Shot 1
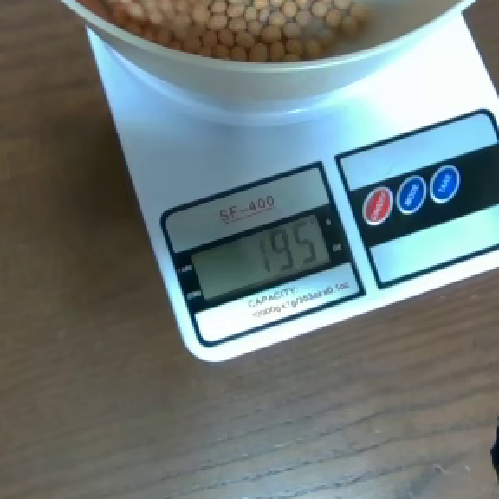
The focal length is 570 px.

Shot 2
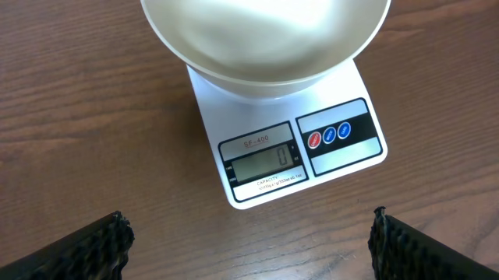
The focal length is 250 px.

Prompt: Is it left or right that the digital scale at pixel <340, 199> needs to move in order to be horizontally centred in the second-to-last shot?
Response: left

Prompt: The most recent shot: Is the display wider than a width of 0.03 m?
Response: No

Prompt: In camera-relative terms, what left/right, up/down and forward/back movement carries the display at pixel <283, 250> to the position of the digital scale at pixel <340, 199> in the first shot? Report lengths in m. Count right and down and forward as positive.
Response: (+0.023, -0.020, +0.002)

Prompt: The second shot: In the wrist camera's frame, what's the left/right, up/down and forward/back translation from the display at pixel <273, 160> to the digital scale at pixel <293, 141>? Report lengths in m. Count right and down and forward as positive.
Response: (+0.018, -0.016, +0.002)

